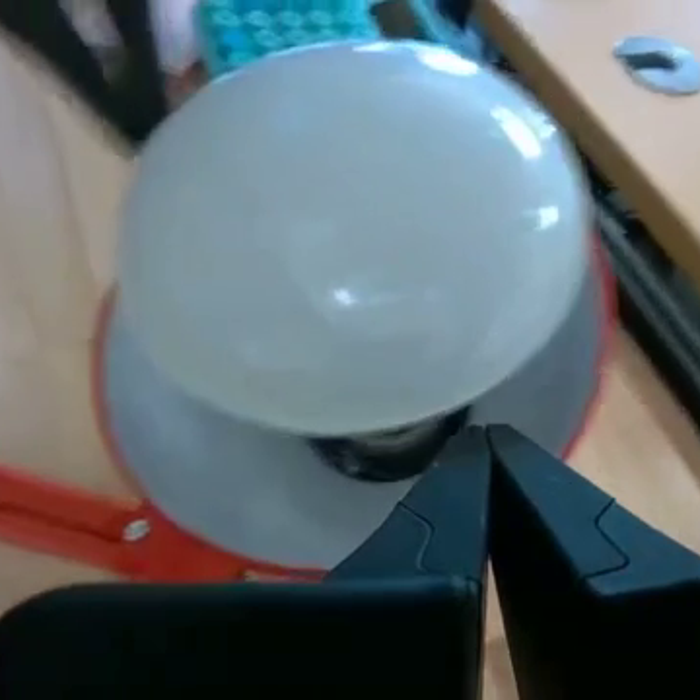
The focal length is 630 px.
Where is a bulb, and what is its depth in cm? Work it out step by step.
Position in the image: (352, 259)
Opposite edges: (121, 238), (586, 238)
Size in the image = 586 - 121 = 465 px
Actual size ≈ 9.8 cm
Distance = focal length × actual size / size in the image = 630 × 9.8 / 465 = 13.3 cm
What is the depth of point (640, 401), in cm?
31.6
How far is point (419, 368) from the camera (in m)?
0.126
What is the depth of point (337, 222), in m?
0.127
